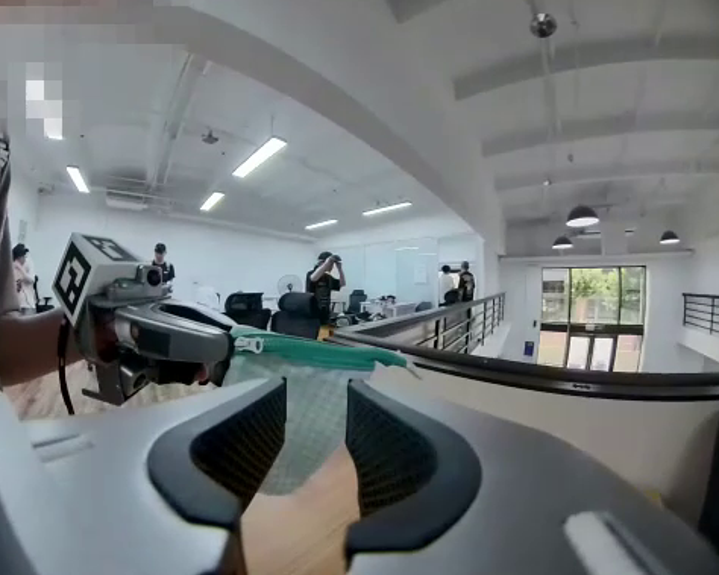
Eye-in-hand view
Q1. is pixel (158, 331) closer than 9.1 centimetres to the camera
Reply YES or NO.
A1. NO

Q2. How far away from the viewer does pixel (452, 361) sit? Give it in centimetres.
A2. ~71.0 centimetres

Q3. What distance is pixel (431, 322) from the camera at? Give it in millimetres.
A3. ~1971 millimetres

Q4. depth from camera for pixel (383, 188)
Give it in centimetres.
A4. ~538.4 centimetres

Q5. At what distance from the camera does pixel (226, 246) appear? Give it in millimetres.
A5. ~5505 millimetres

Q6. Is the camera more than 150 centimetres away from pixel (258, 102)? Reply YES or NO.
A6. YES

